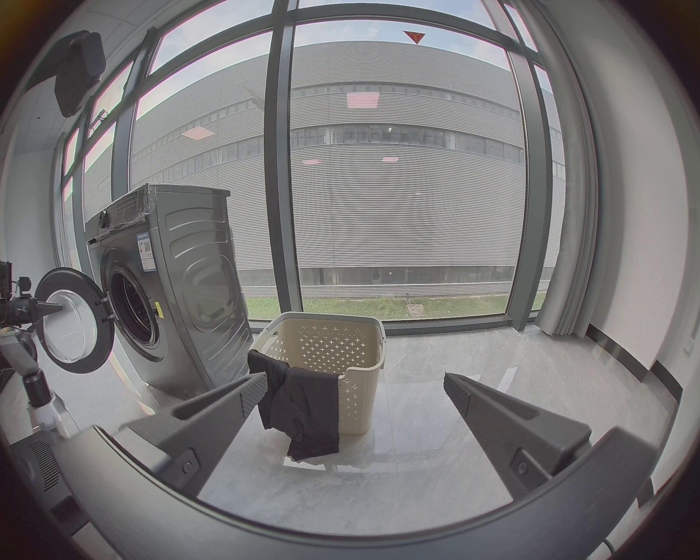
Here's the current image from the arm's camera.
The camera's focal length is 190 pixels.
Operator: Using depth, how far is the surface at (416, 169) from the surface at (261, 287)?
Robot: From the surface at (416, 169) to the surface at (261, 287) it is 108.6 cm.
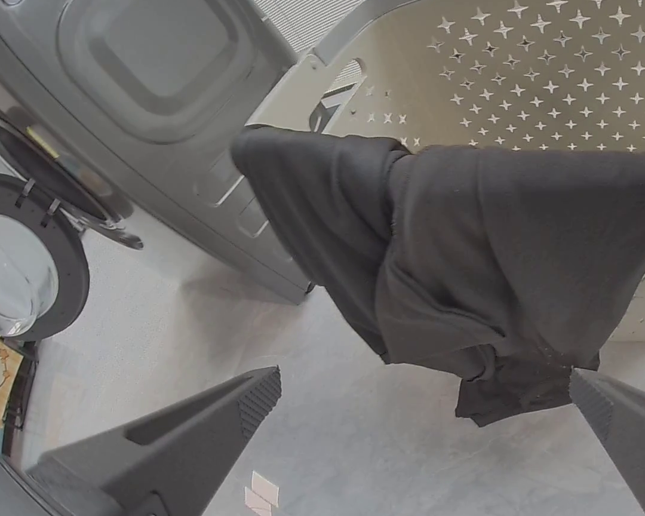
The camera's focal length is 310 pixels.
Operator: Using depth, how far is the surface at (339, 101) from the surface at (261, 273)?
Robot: From the surface at (339, 101) to the surface at (261, 273) it is 31.1 cm.
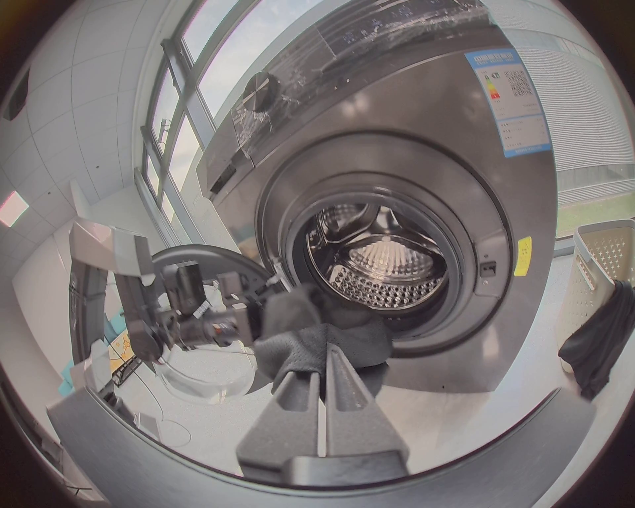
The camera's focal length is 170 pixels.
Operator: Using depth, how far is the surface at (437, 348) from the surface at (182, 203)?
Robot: From the surface at (437, 348) to the surface at (182, 203) it is 296.5 cm.
